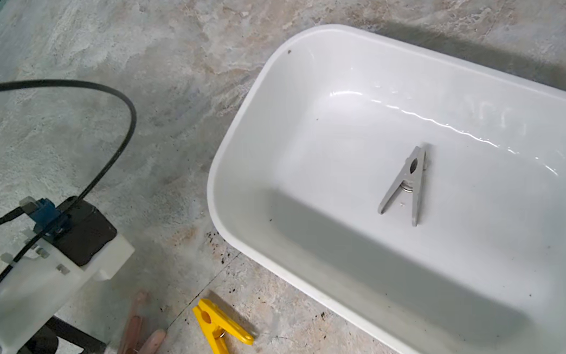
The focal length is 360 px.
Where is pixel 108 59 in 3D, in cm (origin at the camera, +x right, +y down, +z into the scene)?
(-18.6, -11.9, 45.1)

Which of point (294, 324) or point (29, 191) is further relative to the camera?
point (29, 191)

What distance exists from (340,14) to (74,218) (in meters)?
0.268

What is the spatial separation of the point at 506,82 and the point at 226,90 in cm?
25.0

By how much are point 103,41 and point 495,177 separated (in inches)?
17.23

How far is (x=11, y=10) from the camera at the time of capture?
55.6 centimetres

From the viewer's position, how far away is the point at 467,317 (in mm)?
227

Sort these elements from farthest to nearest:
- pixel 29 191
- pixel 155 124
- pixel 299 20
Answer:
pixel 29 191 → pixel 155 124 → pixel 299 20

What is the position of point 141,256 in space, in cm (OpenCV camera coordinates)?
(-12.3, 6.8, 35.0)

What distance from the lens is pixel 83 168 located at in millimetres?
413

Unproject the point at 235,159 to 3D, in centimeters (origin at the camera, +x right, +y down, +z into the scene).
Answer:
(-3.2, -1.1, 28.4)

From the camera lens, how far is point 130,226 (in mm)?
366

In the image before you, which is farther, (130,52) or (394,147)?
(130,52)

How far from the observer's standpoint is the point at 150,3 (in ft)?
1.495

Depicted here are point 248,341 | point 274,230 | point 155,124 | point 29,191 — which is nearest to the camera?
point 248,341

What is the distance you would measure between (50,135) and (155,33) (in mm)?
154

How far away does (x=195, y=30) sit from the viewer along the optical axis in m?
0.414

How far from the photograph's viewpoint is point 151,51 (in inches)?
16.92

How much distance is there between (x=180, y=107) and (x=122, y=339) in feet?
0.671

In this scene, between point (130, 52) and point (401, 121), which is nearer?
point (401, 121)

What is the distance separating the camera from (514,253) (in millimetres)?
227

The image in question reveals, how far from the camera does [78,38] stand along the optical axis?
0.484 meters

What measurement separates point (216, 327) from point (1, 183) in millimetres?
317
